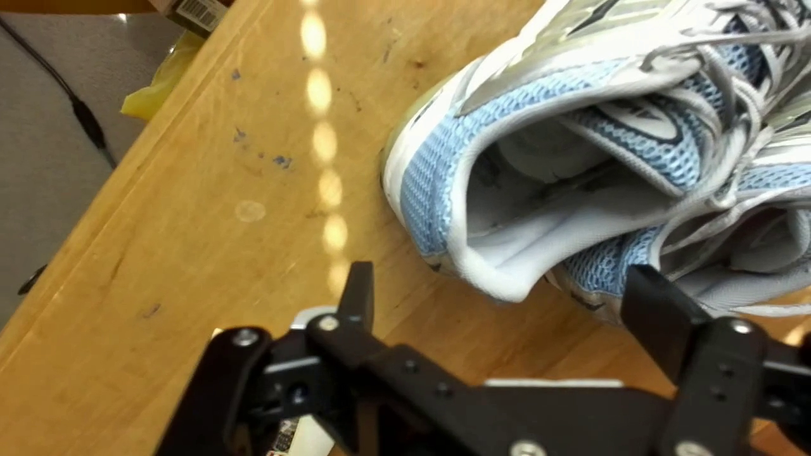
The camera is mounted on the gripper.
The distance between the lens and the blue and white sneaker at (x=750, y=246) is twenty-two centimetres.
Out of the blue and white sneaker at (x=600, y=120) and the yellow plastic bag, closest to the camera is the blue and white sneaker.
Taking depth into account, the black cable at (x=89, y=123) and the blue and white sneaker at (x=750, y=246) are one hundred eleven centimetres apart.
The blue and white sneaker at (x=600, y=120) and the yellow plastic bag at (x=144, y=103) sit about forty-nine centimetres from each other.
